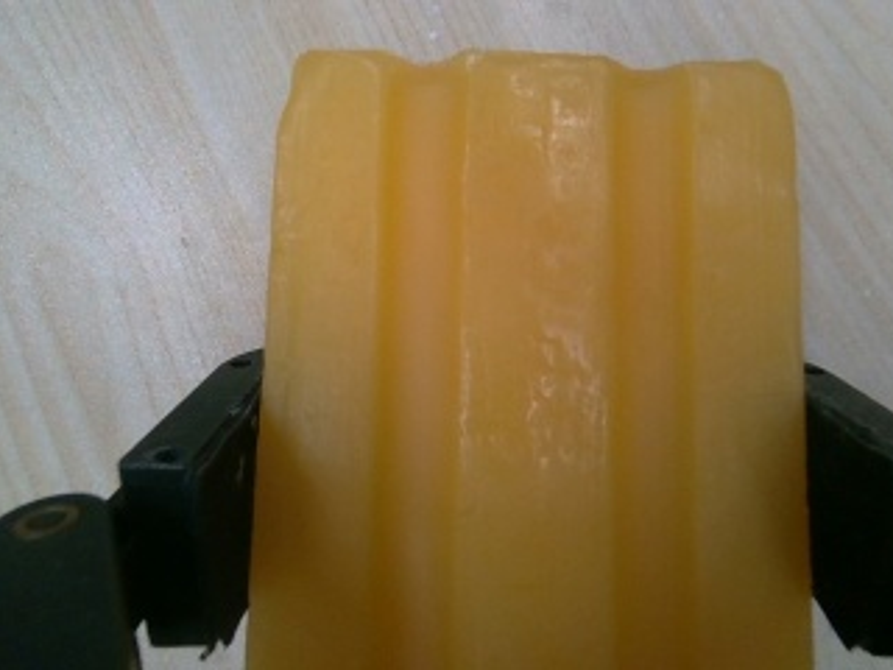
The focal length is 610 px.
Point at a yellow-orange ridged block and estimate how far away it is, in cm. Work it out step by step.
Position in the image: (531, 501)
Edges: (269, 361), (799, 361)
Span in pixels = 799 - 269 = 530 px
Actual span ≈ 6.0 cm
Depth = focal length * actual span / span in pixels = 610 * 6.0 / 530 = 6.9 cm
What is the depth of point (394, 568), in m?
0.067
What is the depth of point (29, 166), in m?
0.114
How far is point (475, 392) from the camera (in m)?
0.066
